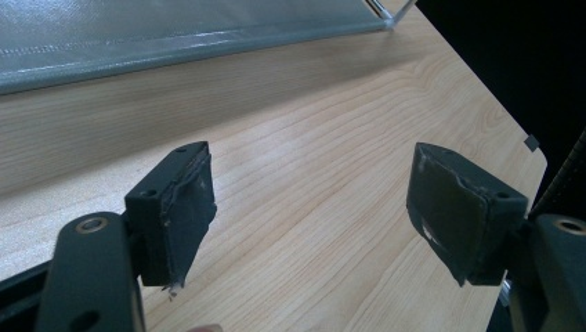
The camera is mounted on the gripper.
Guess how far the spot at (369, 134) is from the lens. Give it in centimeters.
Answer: Around 28.4 centimeters
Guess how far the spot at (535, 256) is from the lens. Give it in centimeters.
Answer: Around 6.4 centimeters
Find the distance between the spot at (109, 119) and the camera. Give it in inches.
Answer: Around 6.8 inches
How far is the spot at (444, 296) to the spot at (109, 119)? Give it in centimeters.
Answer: Around 26.6 centimeters
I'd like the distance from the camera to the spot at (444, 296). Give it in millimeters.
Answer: Around 233 millimeters
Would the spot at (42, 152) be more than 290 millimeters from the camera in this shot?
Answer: No
